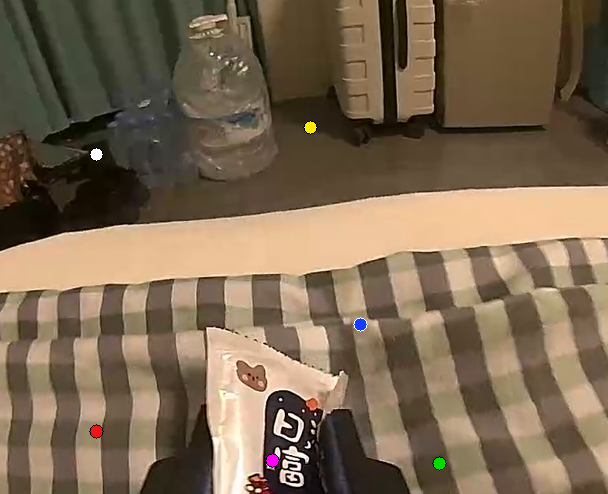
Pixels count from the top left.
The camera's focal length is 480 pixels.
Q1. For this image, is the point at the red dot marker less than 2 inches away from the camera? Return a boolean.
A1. false

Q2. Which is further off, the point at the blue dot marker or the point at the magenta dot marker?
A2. point at the blue dot marker

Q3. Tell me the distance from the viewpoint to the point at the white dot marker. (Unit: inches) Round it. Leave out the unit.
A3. 57

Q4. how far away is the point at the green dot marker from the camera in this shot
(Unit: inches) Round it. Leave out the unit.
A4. 4

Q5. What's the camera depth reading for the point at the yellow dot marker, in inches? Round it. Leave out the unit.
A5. 61

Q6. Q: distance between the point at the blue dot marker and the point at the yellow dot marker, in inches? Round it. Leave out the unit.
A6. 57

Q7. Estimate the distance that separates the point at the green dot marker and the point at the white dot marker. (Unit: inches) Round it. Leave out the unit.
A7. 61

